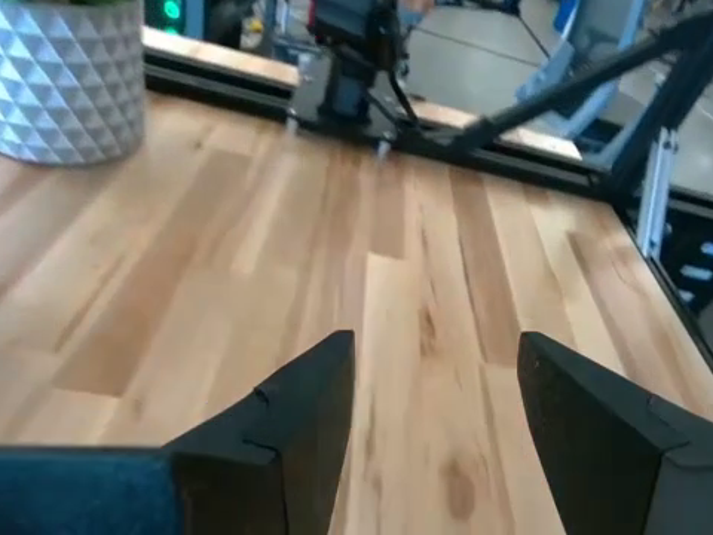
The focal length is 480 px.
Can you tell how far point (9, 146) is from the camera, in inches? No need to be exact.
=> 16 in
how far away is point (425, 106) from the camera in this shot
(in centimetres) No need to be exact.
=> 70 cm
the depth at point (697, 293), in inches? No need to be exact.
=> 26 in
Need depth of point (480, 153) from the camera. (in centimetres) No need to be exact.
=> 59 cm
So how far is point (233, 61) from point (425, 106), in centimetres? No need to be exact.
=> 27 cm
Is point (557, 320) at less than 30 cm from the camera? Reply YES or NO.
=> NO
